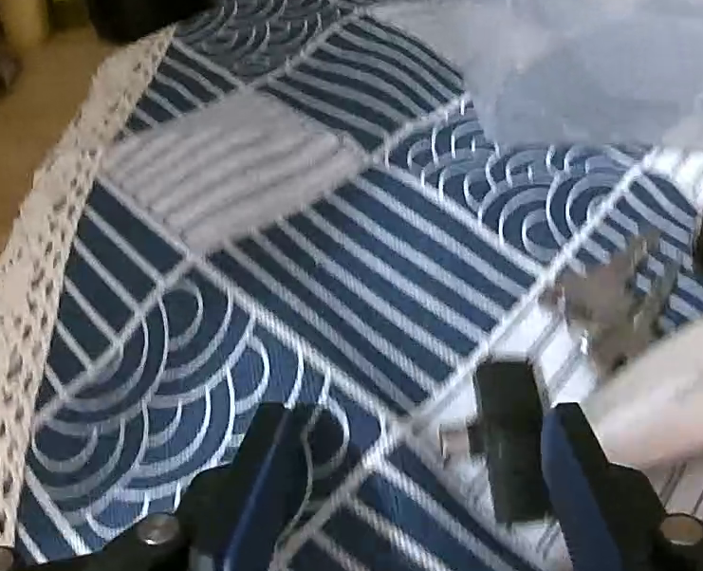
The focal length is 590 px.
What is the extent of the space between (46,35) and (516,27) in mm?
258

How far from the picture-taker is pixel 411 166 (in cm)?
18.3

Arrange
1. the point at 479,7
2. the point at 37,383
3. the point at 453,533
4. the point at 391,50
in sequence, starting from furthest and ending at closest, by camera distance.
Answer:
the point at 391,50, the point at 479,7, the point at 37,383, the point at 453,533

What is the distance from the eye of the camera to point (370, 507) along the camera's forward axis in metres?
0.117

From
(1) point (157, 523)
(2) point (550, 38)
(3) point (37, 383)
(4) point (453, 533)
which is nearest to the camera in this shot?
(1) point (157, 523)

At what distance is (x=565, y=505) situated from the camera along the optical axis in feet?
0.300

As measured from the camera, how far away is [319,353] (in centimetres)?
14.1

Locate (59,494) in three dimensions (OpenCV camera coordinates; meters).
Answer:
(-0.068, 0.048, 0.116)

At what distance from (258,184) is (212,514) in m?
0.114

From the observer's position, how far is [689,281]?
15.8cm

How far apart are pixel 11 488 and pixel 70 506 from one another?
1.8 centimetres

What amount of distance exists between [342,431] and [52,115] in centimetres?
18.7

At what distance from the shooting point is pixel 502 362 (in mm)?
138

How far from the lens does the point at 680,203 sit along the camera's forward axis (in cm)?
17.8

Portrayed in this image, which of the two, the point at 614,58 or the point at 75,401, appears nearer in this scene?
the point at 75,401

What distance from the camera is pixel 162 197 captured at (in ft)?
0.565

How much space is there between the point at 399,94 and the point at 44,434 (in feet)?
0.540

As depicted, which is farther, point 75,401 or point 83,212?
point 83,212

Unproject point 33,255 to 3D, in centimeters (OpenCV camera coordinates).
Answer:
(-9.8, -0.8, 16.1)

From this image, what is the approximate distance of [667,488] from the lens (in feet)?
0.383

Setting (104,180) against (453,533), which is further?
(104,180)

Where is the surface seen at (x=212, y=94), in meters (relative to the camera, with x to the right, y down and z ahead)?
(-0.055, -0.072, 0.212)

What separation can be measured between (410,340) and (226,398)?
0.047 metres
